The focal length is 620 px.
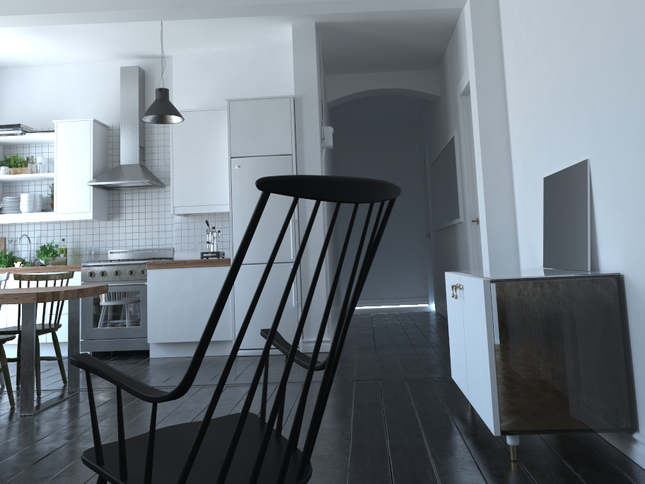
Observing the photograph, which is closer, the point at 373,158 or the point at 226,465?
the point at 226,465

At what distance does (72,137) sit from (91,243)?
1.15 meters

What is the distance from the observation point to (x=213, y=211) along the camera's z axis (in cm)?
610

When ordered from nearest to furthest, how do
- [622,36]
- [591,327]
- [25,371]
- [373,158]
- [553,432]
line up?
[622,36] → [553,432] → [25,371] → [591,327] → [373,158]

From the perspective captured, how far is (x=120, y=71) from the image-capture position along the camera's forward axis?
653 cm

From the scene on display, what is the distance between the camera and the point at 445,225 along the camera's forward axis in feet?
24.7

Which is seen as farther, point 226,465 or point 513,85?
point 513,85

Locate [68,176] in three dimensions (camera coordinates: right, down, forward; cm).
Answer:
(-259, -67, 635)

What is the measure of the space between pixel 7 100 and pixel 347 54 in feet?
12.5

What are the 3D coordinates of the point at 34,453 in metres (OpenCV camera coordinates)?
(-1.33, 0.97, 3.00)

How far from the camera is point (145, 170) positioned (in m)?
6.44

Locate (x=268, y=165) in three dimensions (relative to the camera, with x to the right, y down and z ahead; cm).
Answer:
(-50, -71, 573)

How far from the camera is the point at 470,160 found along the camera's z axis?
595 centimetres

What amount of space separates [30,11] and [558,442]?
4.42 meters

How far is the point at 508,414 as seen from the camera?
24.5 ft

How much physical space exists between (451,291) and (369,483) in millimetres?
1360

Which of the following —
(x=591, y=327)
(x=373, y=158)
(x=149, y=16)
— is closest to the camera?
(x=149, y=16)

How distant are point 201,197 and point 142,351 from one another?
1648 mm

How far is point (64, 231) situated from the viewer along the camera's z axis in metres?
6.73

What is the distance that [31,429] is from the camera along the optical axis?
3.46m

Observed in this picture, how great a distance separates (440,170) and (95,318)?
432cm

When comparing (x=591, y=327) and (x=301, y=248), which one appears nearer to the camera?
(x=301, y=248)

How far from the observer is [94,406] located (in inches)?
60.9
